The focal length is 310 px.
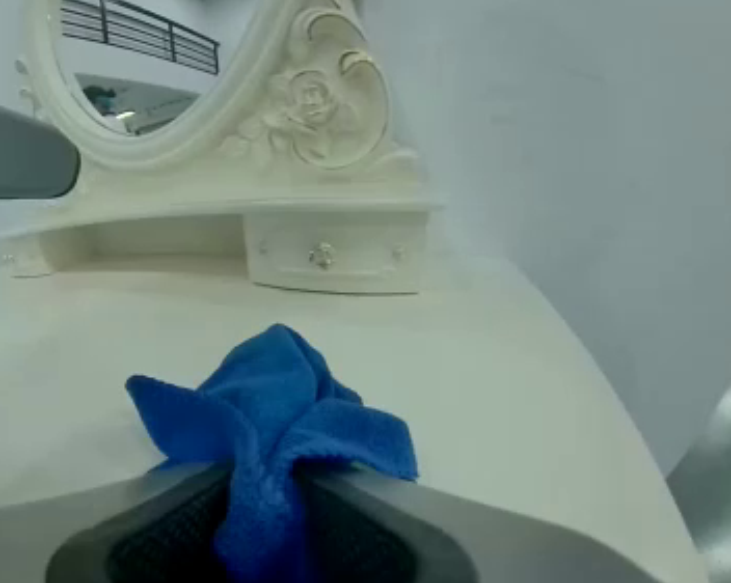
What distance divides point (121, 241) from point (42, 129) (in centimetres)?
45.8

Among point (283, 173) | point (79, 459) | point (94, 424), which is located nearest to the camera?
point (79, 459)

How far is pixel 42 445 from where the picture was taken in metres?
0.098

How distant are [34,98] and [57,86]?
2.81 inches

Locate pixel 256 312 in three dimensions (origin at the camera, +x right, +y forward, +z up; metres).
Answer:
(-0.090, 0.250, -0.017)

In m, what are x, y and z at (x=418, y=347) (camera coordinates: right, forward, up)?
(0.036, 0.216, -0.037)

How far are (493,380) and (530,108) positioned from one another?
31.5 cm

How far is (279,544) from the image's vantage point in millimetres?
83

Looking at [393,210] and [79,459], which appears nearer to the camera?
[79,459]

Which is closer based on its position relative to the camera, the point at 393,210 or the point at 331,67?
the point at 393,210

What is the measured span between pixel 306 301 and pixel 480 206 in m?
0.245

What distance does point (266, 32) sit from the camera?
0.919ft

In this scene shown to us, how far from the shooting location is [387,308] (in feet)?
0.861

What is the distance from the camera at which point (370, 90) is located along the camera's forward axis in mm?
309

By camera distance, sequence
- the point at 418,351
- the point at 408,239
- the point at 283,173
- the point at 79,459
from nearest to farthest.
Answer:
the point at 79,459 → the point at 418,351 → the point at 408,239 → the point at 283,173

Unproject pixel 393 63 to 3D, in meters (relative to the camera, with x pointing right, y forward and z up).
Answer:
(0.045, 0.324, 0.256)

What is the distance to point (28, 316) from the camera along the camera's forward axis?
0.213 metres

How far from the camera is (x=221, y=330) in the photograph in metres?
0.222

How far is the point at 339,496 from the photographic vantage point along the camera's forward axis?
0.256 feet

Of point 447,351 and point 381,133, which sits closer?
point 447,351

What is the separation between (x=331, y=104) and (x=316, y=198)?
143mm

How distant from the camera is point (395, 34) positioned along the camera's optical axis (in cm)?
31.0

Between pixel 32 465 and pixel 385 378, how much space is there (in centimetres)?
20.4
